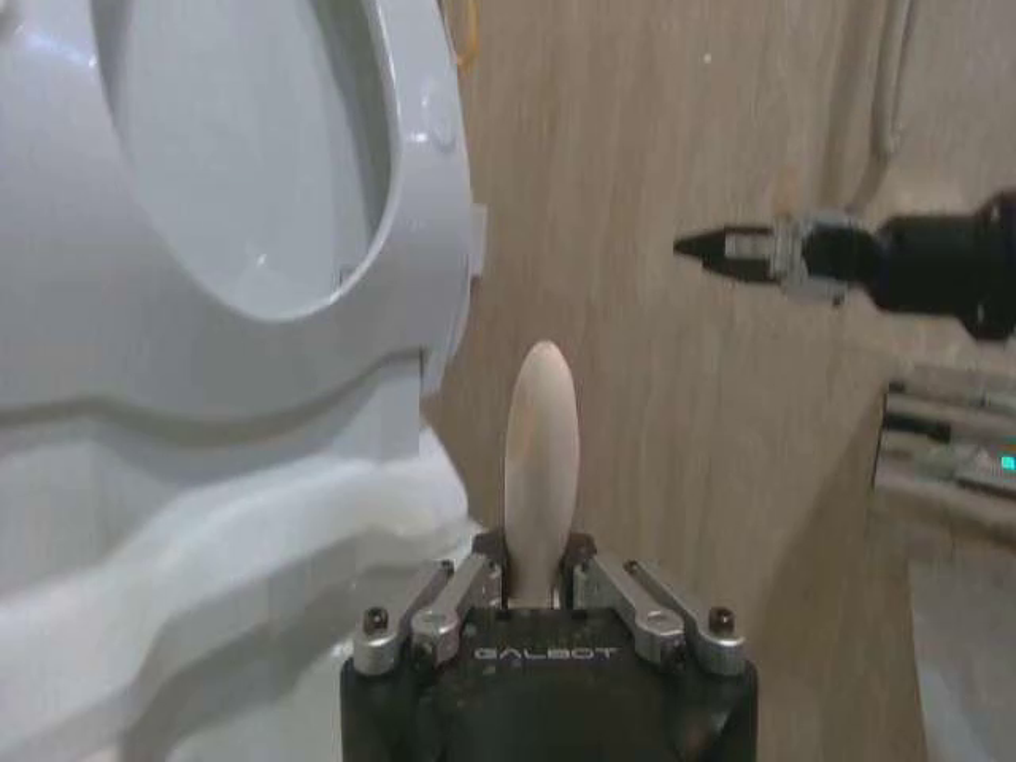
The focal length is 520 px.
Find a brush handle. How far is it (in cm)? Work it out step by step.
Pixel: (542, 459)
Edges: (504, 473), (578, 473)
Size in the image = 578 - 504 = 74 px
Physical size ≈ 2.5 cm
Distance from the camera = focal length · physical size / size in the image = 520 · 2.5 / 74 = 17.6 cm
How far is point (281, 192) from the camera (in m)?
0.429
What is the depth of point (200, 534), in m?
0.371
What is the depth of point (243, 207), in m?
0.408
